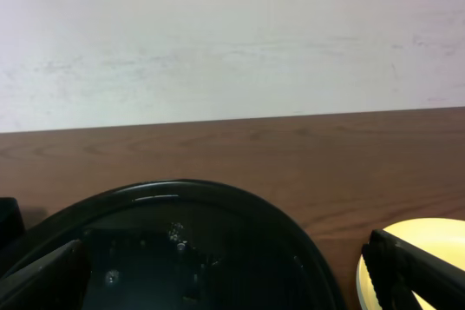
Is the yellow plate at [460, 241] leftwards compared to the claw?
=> No.
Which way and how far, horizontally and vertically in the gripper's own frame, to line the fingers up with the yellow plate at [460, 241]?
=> Right by 23.2 cm, down by 11.7 cm.
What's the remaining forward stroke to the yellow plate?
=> 14.1 cm.
